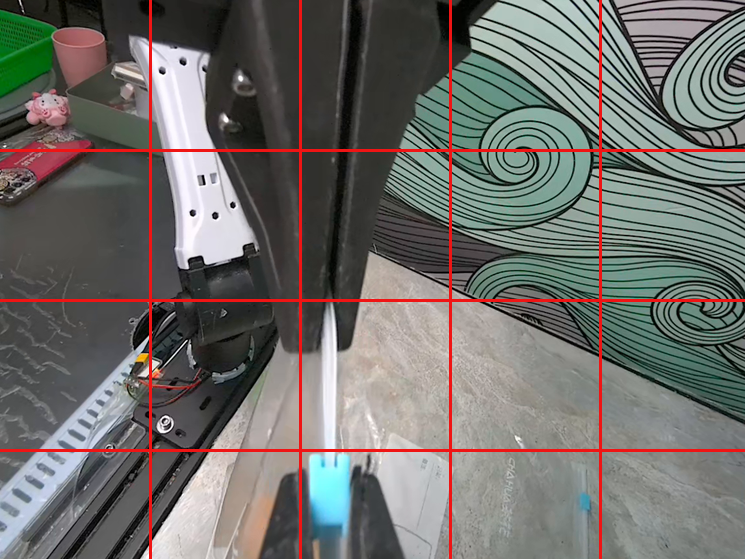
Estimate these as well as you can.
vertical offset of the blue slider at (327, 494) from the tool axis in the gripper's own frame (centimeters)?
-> 0.6 centimetres up
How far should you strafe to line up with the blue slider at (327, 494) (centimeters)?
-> 0.3 centimetres left
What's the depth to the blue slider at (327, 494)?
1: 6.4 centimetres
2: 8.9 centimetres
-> 2: 8.9 centimetres
